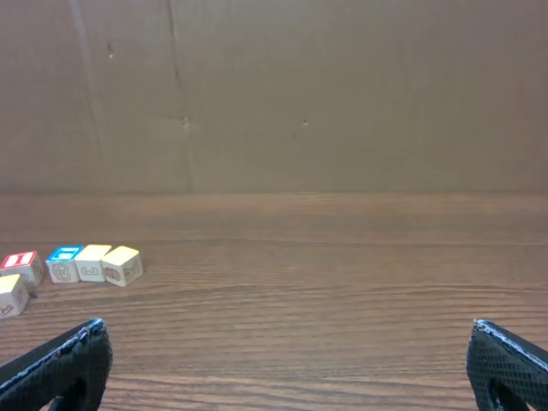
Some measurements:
Q: distance camera the point at [470, 376]
A: 9.2 cm
Q: Okay, the point at [170, 364] versus the point at [441, 109]: which one's closer to the camera?
A: the point at [170, 364]
Q: Between the point at [312, 77] and the point at [446, 306], which is nearer the lens?
A: the point at [446, 306]
Q: Is the point at [361, 209] less than 80 cm from the camera?
A: yes
